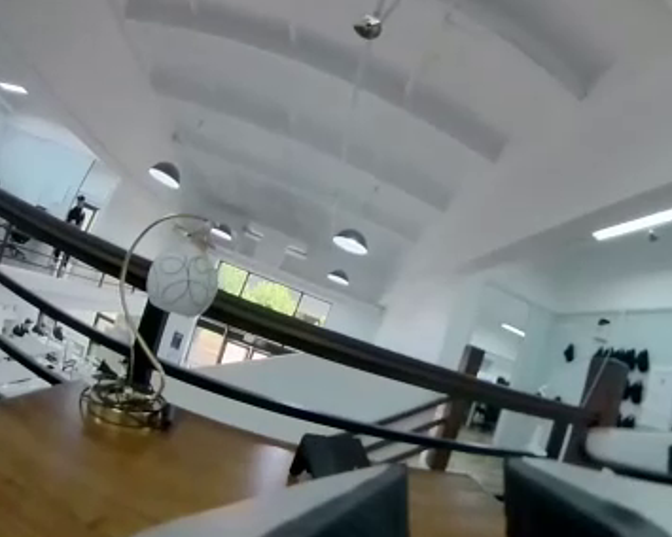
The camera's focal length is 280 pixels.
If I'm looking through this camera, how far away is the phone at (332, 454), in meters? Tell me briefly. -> The phone at (332, 454) lies at roughly 0.477 meters from the camera.
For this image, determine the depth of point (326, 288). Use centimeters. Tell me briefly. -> Looking through the camera, point (326, 288) is about 762.9 centimeters away.
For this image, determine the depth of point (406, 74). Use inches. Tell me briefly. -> Point (406, 74) has a depth from the camera of 124.3 inches.
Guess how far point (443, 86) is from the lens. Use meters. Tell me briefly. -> The distance between the lens and point (443, 86) is 3.033 meters.
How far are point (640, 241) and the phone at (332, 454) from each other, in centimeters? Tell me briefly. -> Going straight from point (640, 241) to the phone at (332, 454) covers 444.2 centimeters.
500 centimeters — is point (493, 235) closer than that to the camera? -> yes
